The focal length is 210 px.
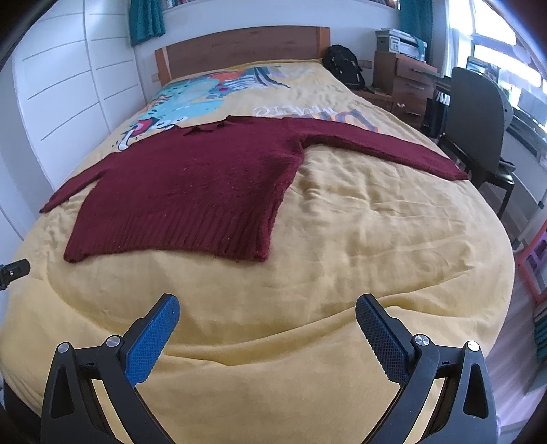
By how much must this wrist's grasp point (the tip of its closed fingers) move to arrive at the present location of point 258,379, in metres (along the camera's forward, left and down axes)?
(0.022, 0.011, 0.091)

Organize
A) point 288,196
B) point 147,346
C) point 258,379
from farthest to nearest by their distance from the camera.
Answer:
point 288,196 > point 258,379 > point 147,346

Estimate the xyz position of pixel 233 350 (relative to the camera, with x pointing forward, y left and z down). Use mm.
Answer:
(190, 37, 121)

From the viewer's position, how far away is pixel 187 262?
24.1 centimetres

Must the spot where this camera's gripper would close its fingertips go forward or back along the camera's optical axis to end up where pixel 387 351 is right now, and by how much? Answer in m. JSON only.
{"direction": "back", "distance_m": 0.061}

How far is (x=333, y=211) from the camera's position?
0.928ft

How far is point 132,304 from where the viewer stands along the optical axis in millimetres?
214

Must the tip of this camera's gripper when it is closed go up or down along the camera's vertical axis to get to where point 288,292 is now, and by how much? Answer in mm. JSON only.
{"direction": "down", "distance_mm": 26}

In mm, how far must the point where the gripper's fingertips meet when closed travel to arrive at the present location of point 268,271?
102

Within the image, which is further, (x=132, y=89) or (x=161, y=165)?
(x=132, y=89)

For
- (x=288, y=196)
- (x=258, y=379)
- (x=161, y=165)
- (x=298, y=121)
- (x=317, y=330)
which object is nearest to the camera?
(x=258, y=379)

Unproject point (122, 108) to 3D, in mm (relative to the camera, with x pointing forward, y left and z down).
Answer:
(1240, 1264, -1069)

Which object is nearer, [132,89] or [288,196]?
[288,196]

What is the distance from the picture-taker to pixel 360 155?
37.0 cm

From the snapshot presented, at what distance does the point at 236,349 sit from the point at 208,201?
20.3 centimetres

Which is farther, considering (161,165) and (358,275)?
(161,165)

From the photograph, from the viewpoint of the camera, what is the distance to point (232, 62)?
1362 millimetres

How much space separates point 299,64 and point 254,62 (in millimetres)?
360

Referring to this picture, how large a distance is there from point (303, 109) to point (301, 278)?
1.937 ft

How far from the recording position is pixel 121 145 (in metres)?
0.59

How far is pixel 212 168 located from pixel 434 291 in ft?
1.25

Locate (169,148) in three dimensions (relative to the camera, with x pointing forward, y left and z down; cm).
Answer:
(43.6, 23.9, -20.2)

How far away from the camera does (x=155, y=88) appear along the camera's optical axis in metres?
1.51

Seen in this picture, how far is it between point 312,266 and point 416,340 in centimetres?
17.2

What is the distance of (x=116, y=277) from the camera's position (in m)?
0.24

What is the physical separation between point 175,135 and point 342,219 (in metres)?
0.49

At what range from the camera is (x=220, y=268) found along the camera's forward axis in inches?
9.25
